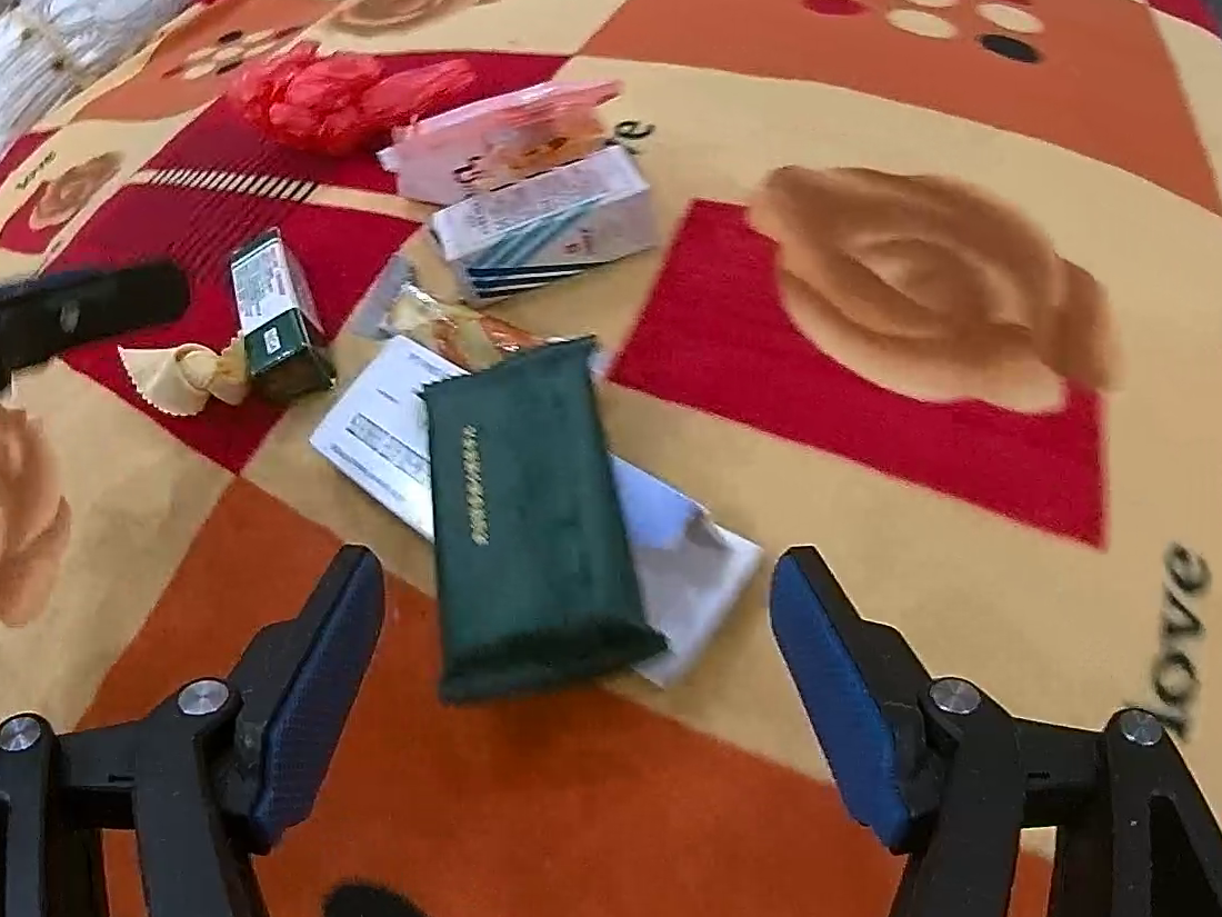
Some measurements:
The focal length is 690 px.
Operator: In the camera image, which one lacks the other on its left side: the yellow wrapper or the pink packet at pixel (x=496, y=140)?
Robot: The yellow wrapper
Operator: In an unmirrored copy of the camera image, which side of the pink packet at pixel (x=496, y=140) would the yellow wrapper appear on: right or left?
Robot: Left
